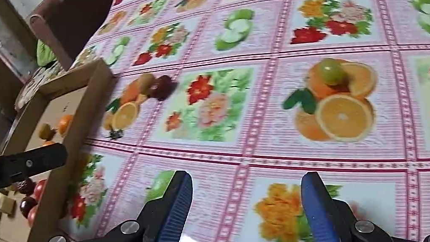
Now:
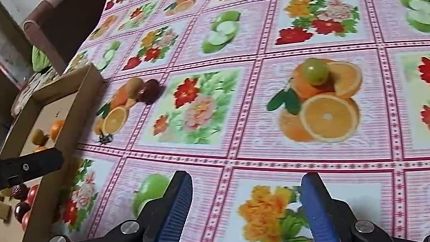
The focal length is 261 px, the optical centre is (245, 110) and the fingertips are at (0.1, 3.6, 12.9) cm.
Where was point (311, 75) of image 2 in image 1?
[327, 75]
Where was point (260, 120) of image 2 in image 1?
[276, 118]
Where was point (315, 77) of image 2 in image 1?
[331, 78]
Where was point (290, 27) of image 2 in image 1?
[304, 27]
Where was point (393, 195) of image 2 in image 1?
[406, 194]
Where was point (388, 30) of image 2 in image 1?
[401, 33]
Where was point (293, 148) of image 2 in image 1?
[309, 147]
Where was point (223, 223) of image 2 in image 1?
[239, 221]
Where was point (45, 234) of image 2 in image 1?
[52, 229]
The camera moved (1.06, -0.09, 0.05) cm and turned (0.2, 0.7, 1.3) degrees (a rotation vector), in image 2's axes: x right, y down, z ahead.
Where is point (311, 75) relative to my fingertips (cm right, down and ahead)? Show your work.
Match in image 1: (327, 75)
Lens distortion: too large to triangulate
Depth ≈ 20.7 cm
Right of the camera ≈ 5.4 cm
Down from the camera ≈ -2.8 cm
Offset = (right, down, depth) - fingertips = (5.4, -2.8, 20.7) - (0.1, 3.6, 12.9) = (5.3, -6.4, 7.8) cm
Between the fingers? no
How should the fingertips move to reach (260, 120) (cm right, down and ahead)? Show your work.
Match in image 1: (276, 118)
Lens distortion: small
Corrected for the turn = (276, 118) rotated by (-0.2, -0.7, -1.3) degrees = (273, 118)
Disparity in x = 273 - 260 = 13 px
Pixels from centre = 273 - 245 = 28 px
Depth = (focal length * move right - pixels from centre * move ahead) / disparity = (261 * 1.06 - 28 * 0.05) / 13 = (276.66 - 1.4) / 13 = 275.26 / 13 = 21.2 cm
Right of the camera = (x - centre x) * depth / focal length = (260 - 245) * 21.2 / 261 = 1.2 cm
Down from the camera = (y - centre y) * depth / focal length = (120 - 110) * 21.2 / 261 = 0.8 cm
Offset = (right, down, depth) - fingertips = (1.2, 0.8, 21.2) - (0.1, 3.6, 12.9) = (1.1, -2.8, 8.3) cm
Between the fingers? no
